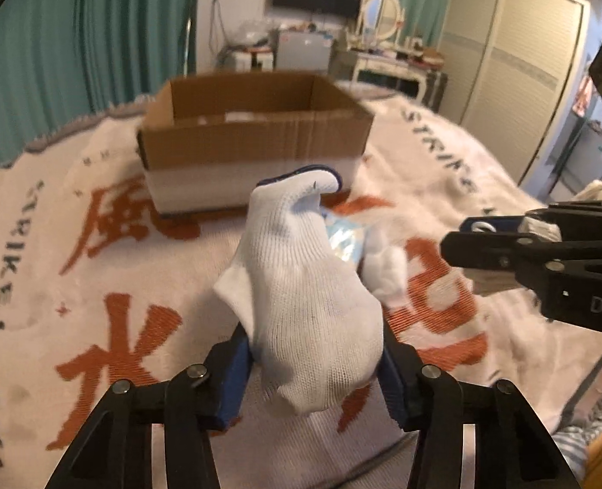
Input: Give me the range from the camera to the white knitted sock at (x=310, y=309). Answer in cm.
Output: 10.1 cm
Input: Can you measure pixel (x=241, y=35) to the white knitted sock at (x=310, y=309)? Answer in cm.
Output: 196.1 cm
Input: Measure the straight-line distance from pixel (x=340, y=291) to pixel (x=209, y=162). Answer in cm.
Output: 16.5 cm
Input: what is distance of pixel (x=391, y=222) to the camera
Answer in cm.
Output: 27.0 cm
Input: Find the depth of pixel (x=504, y=133). Answer in cm.
Output: 161.1 cm
Input: Which one is closer up, pixel (x=340, y=291) or pixel (x=97, y=335)?
Output: Pixel (x=340, y=291)
Input: What's the camera depth reading for pixel (x=209, y=162)? Answer in cm.
Output: 20.8 cm
Input: Is distance camera to pixel (x=314, y=102) smaller than 73 cm?
Output: Yep
